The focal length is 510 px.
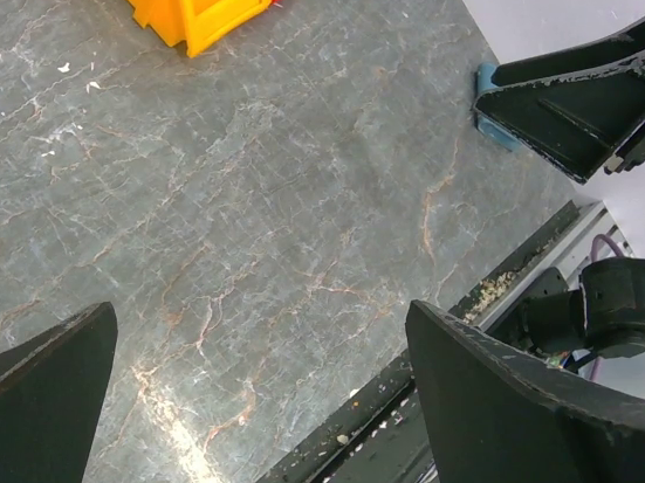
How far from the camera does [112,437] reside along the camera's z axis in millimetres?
319

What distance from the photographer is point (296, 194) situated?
0.474 meters

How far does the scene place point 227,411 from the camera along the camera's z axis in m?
0.371

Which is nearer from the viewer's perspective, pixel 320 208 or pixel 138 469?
pixel 138 469

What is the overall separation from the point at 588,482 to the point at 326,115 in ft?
1.602

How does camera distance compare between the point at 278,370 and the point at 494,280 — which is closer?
the point at 278,370

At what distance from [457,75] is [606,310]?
0.358m

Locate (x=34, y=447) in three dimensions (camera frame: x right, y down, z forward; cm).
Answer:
(-5.4, 3.9, 9.0)

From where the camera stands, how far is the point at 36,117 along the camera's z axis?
0.354 meters

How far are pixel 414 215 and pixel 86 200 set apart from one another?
0.337 metres

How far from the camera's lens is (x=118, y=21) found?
0.420 metres

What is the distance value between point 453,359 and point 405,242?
0.426 meters

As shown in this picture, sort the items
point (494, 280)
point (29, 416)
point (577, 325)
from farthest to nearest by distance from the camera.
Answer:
point (494, 280) → point (577, 325) → point (29, 416)

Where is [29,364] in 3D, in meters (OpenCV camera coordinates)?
(-0.055, 0.023, 0.089)

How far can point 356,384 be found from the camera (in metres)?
0.446

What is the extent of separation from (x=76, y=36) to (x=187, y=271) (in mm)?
212

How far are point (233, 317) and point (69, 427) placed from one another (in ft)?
0.960

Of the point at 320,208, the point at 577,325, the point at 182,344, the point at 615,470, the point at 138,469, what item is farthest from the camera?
the point at 577,325

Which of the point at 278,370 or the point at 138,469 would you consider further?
the point at 278,370

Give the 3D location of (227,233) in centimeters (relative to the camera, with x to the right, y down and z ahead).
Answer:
(-8.0, -0.7, 41.8)

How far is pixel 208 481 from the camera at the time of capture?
1.138 ft

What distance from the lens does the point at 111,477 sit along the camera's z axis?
0.312 m

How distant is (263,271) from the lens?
1.400 ft
